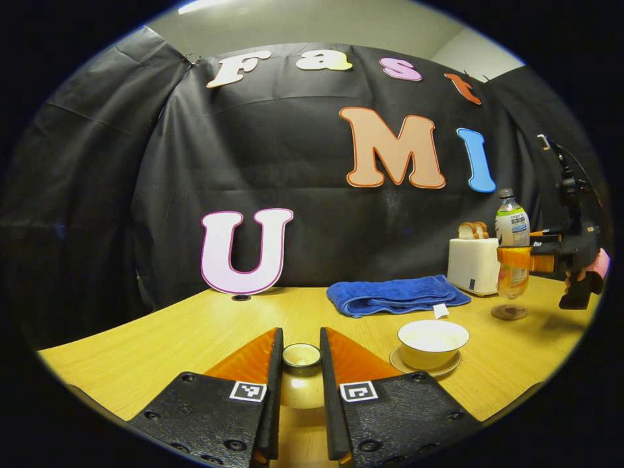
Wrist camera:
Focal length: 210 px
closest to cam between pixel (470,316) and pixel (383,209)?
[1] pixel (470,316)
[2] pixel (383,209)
1
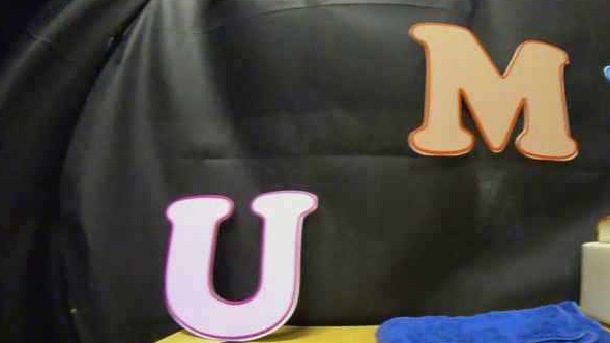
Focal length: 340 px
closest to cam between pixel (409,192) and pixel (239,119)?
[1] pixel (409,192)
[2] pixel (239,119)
1
